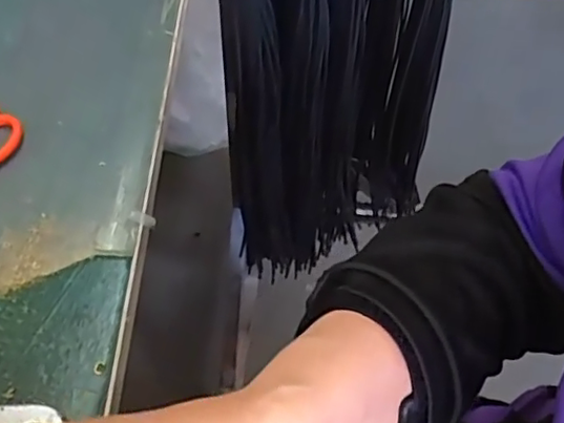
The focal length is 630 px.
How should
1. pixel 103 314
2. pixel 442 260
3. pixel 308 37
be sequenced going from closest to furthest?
1. pixel 442 260
2. pixel 103 314
3. pixel 308 37

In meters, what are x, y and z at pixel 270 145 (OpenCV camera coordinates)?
(-0.015, -0.086, 0.811)

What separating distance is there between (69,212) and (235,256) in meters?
0.652

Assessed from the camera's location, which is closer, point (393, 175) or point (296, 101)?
point (296, 101)

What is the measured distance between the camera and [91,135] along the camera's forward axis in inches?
17.61

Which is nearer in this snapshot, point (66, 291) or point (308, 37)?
point (66, 291)

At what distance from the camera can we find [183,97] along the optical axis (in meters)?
1.349

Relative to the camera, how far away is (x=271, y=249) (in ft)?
3.197

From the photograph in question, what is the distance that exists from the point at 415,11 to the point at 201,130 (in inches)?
31.38

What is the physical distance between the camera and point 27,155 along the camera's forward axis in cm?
43.7

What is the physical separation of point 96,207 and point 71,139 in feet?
0.223

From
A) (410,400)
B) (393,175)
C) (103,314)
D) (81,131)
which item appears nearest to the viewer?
(410,400)

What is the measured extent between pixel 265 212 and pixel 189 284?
0.438m

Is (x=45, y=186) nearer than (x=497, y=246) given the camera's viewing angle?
No

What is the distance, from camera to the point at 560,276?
28.3 cm

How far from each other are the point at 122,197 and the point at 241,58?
13.30 inches

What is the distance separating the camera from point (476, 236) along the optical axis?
28.6 centimetres

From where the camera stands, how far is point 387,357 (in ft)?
0.775

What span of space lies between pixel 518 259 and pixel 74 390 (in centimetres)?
22.9

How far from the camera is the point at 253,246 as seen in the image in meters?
0.971

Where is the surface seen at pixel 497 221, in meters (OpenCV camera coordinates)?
(0.100, 0.005, 0.294)

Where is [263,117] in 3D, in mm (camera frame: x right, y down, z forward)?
(-23, -117, 776)

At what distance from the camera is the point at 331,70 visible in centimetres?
73.3
